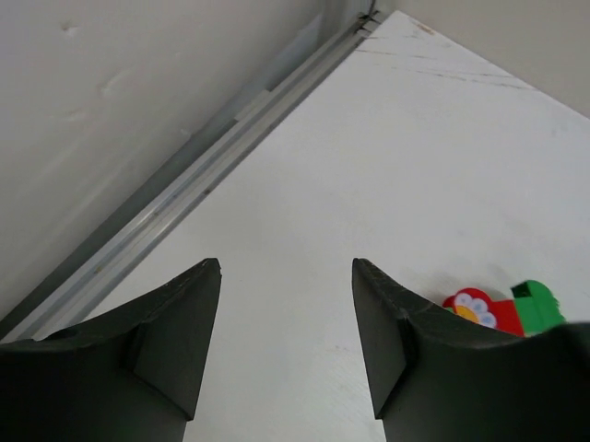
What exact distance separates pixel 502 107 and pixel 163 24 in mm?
444

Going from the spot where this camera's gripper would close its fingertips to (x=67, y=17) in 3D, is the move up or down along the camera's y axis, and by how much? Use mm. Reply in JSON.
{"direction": "up", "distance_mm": 159}

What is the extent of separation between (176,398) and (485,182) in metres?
0.44

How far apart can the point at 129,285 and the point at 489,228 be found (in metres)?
0.39

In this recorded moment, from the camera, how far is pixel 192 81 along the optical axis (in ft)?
1.34

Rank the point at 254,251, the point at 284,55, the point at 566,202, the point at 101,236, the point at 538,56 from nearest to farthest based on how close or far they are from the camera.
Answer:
the point at 254,251, the point at 101,236, the point at 566,202, the point at 538,56, the point at 284,55

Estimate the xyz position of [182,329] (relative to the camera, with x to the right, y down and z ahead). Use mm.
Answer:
(-34, 30, 106)

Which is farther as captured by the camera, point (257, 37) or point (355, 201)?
point (257, 37)

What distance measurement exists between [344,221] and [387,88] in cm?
21.5

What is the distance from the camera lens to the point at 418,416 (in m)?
0.07

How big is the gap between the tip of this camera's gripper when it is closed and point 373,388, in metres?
0.06

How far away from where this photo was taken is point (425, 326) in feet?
0.25

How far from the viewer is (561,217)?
17.07 inches

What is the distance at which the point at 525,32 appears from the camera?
1.568ft

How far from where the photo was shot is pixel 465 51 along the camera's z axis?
0.54 meters

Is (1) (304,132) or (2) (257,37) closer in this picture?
(1) (304,132)

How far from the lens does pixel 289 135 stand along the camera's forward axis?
1.421 ft

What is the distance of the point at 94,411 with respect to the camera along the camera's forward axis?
63mm

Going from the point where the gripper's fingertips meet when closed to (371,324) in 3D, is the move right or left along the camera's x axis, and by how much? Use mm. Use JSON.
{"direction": "right", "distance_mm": 29}

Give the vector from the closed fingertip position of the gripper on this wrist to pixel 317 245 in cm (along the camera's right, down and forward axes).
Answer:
(2.7, 0.4, 22.8)

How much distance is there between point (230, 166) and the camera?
0.42 meters

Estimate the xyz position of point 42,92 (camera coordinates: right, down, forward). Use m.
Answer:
(-0.186, -0.098, 0.261)

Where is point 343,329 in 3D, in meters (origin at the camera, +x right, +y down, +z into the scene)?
(0.044, 0.099, 0.344)

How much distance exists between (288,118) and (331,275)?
20.4 centimetres

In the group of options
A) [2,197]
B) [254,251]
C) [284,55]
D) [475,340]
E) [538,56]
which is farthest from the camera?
[284,55]

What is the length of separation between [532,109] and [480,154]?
130 millimetres

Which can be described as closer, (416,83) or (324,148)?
(324,148)
